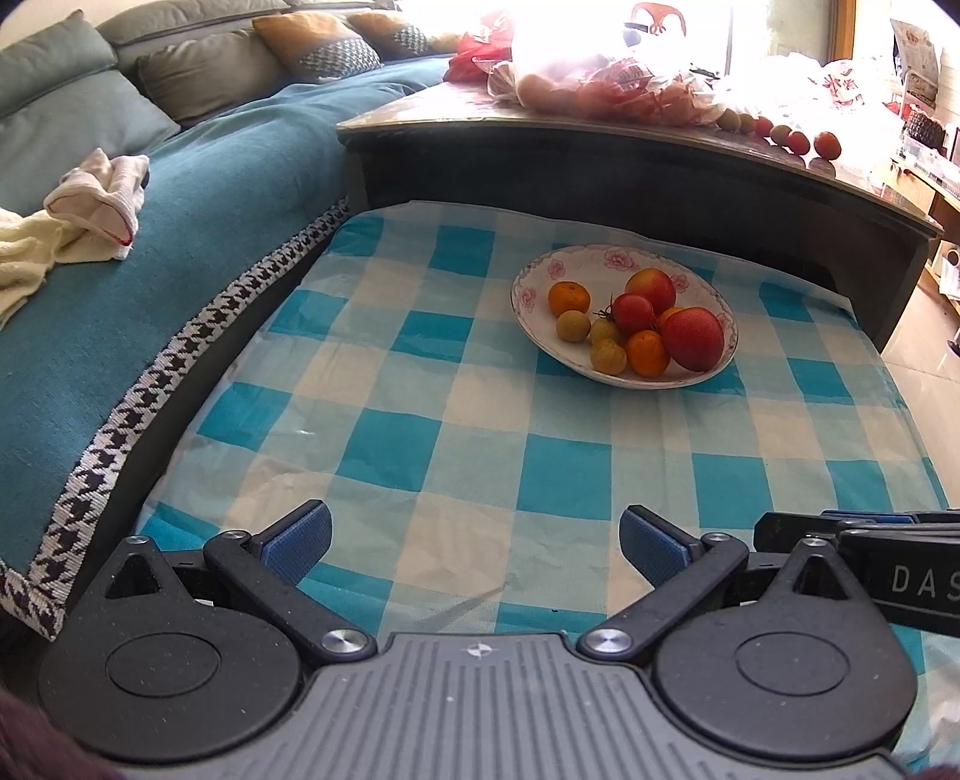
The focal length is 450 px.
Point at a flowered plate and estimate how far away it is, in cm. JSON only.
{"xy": [601, 266], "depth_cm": 38.9}
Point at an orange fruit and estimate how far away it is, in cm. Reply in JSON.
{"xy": [568, 296], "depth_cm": 34.2}
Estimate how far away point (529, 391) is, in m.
0.314
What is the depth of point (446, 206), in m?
0.404
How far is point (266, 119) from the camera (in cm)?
41.6
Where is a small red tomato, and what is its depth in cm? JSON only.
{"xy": [631, 309], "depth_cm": 29.9}
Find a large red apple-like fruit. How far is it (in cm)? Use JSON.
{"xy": [691, 334], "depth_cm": 26.9}
